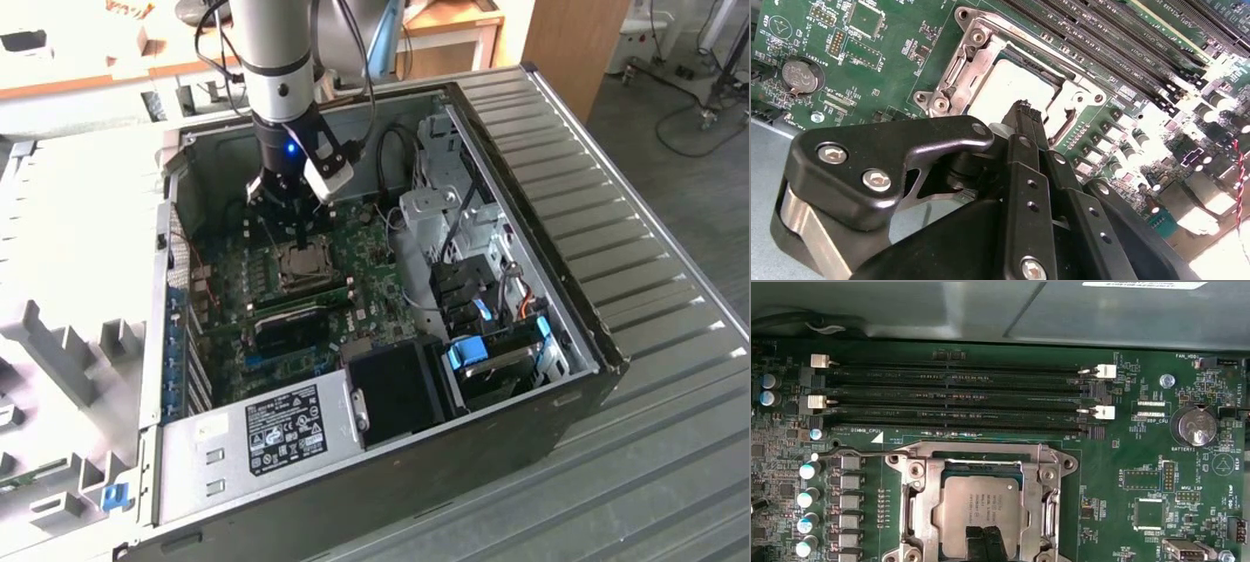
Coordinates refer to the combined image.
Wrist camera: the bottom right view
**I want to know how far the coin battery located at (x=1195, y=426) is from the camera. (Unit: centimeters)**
19.1 centimeters

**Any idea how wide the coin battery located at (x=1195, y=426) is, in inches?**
0.9 inches

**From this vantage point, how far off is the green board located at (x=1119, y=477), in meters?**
0.197 meters

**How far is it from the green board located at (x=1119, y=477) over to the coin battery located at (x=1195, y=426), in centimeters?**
4.8 centimeters

